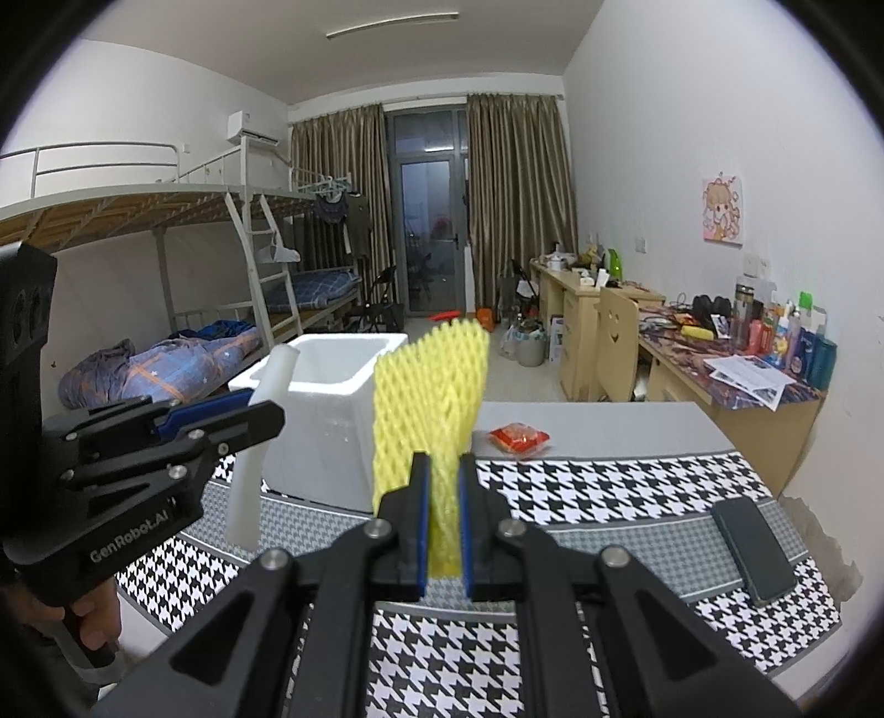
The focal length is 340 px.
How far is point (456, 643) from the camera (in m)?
0.210
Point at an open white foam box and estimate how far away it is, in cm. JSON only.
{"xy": [337, 410], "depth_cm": 29.9}
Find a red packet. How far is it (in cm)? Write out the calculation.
Position in the image: (519, 437)
Endpoints: (490, 437), (549, 441)
Span in the image = √((549 − 490)² + (441 − 437)²) = 59 px
Actual span ≈ 8.3 cm
Depth = focal length × actual span ÷ span in the image = 340 × 8.3 ÷ 59 = 47.8 cm
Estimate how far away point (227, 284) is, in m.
2.591
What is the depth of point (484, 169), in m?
3.115
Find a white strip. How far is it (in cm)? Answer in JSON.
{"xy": [249, 497], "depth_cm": 12.9}
